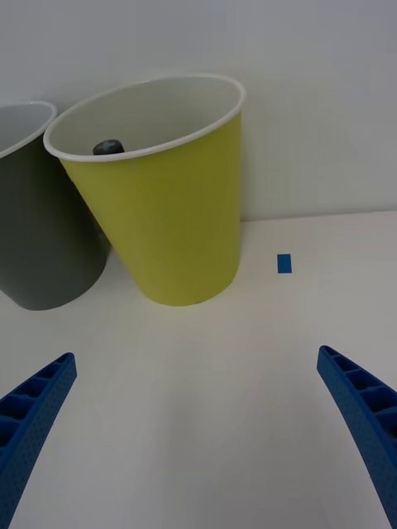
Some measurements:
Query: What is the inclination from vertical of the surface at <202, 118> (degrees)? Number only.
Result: 8
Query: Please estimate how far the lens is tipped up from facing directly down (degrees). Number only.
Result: 46
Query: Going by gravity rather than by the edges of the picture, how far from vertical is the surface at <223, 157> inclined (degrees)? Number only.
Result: 10
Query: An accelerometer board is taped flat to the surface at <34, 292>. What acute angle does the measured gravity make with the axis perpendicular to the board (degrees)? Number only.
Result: 84
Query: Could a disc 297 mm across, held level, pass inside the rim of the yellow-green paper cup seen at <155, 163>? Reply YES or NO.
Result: NO
